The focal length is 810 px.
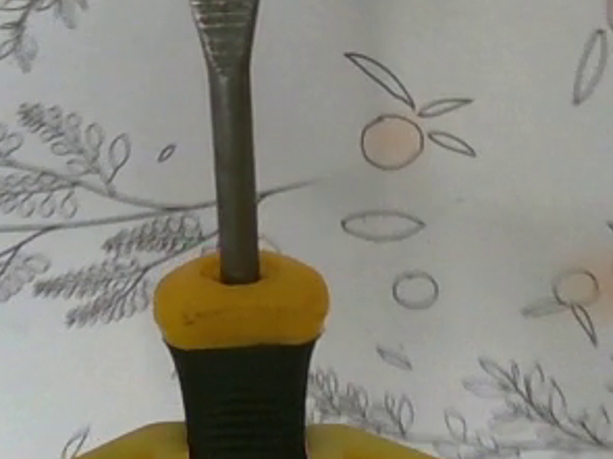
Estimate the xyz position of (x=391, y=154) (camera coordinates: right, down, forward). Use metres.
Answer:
(0.012, -0.011, 0.114)

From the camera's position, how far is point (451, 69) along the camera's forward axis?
4.33 inches

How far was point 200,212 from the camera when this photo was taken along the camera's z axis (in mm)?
116

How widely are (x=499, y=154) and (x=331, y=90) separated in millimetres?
25

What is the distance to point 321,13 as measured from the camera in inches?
4.22

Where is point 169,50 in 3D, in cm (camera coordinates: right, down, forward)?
(-1.9, -2.4, 10.9)

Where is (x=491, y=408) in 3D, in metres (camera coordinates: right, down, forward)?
(0.028, 0.027, 0.127)

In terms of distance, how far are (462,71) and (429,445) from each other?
0.189 ft

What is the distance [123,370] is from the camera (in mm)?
125

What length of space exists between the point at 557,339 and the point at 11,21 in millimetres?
91

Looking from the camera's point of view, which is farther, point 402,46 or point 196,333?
point 402,46

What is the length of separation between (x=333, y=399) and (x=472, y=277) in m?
0.028

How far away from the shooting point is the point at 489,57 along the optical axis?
0.110 meters

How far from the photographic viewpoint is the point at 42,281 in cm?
12.0

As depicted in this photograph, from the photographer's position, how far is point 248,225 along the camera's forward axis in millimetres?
83

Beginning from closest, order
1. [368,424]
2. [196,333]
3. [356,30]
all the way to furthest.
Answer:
[196,333] < [356,30] < [368,424]

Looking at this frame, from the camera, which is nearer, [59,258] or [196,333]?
[196,333]

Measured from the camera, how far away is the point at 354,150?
11.4cm

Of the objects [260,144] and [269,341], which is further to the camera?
[260,144]

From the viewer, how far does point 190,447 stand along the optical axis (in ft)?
0.274

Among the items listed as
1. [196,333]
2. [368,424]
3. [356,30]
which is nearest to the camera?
[196,333]

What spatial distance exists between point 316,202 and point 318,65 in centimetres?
2.0
